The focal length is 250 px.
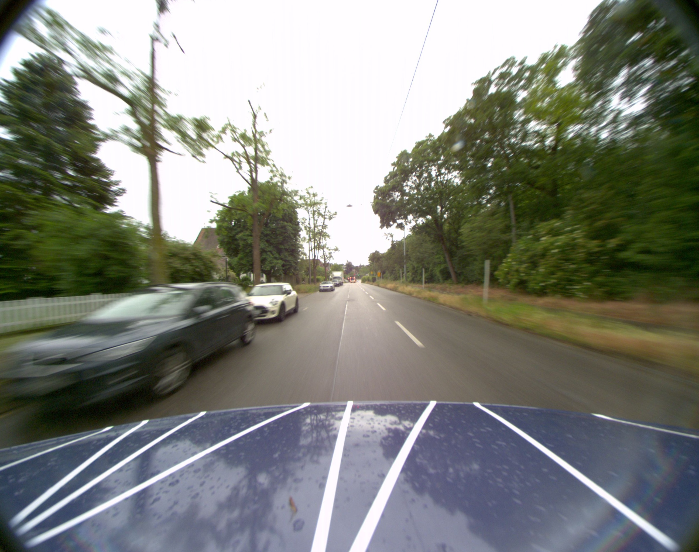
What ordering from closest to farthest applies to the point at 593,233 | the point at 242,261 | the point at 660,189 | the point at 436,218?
the point at 660,189
the point at 593,233
the point at 436,218
the point at 242,261

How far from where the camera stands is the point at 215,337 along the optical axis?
443 cm

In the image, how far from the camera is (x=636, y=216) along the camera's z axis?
44.4 ft

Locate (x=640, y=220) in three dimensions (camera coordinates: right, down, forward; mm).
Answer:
(13533, -2698, 11449)

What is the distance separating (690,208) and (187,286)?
2171cm

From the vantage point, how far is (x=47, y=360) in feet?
8.83

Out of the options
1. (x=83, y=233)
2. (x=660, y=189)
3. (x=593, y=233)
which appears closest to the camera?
(x=83, y=233)

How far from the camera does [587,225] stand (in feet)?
38.8

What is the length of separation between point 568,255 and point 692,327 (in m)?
6.41

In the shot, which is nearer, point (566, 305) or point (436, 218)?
point (566, 305)

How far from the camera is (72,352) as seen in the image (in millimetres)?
2885

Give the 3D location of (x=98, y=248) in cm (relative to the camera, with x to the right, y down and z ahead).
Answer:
(-889, -106, 863)

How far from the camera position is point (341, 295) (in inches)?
910

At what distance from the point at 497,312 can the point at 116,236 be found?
14.1 m

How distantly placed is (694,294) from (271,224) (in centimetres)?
3211

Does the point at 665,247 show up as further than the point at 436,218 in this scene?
No

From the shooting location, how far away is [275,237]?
102 ft

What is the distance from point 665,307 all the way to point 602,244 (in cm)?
460

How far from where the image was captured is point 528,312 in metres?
8.03

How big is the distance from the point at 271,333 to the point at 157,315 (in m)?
3.24

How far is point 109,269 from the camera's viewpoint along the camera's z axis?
9349 millimetres

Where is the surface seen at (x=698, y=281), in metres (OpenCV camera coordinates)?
(12.13, 0.10, 8.56)

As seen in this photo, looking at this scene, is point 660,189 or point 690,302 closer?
point 690,302
